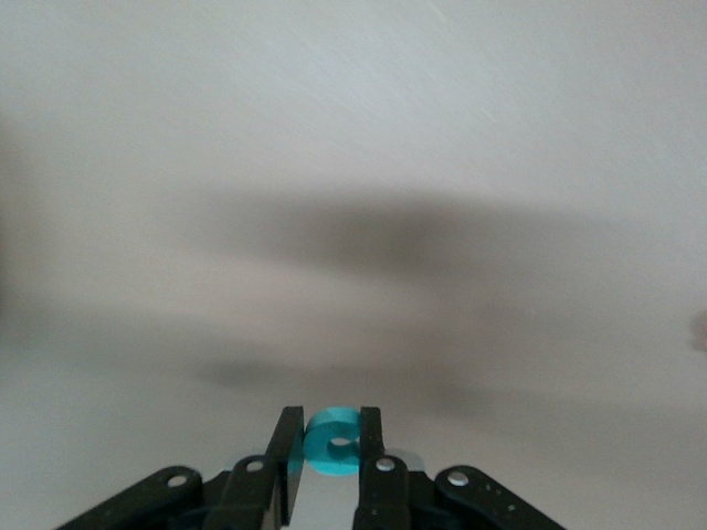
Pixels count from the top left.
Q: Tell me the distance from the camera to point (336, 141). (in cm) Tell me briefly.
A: The distance from the camera to point (336, 141) is 17.9cm.
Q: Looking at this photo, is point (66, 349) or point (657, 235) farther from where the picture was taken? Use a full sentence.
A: Measured from the camera, the farther of point (66, 349) and point (657, 235) is point (66, 349).
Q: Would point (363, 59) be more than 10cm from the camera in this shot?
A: Yes.
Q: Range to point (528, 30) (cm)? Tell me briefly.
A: Looking through the camera, point (528, 30) is about 16.2cm away.
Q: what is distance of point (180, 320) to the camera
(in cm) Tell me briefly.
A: From the viewpoint of this photo, point (180, 320) is 20.7cm away.
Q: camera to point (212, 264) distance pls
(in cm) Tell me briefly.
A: The photo places point (212, 264) at a depth of 19.8cm.
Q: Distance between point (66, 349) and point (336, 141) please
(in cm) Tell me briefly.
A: Measured point to point, point (66, 349) and point (336, 141) are 17.3cm apart.
